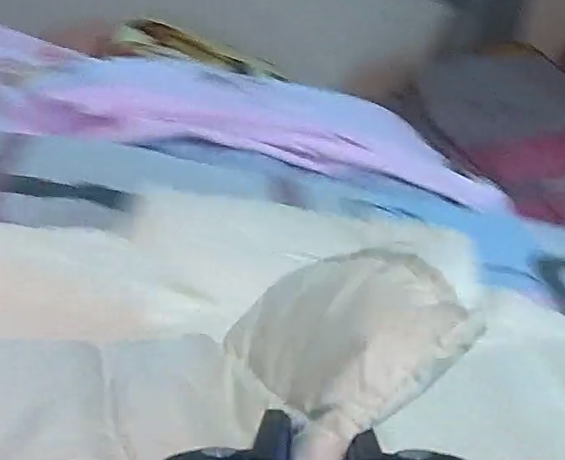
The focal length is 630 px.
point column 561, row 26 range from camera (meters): 1.89
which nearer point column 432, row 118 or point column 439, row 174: point column 439, row 174
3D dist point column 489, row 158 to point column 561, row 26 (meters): 0.87
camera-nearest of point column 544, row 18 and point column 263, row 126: point column 263, row 126
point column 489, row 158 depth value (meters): 1.37
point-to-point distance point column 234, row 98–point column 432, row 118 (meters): 0.93
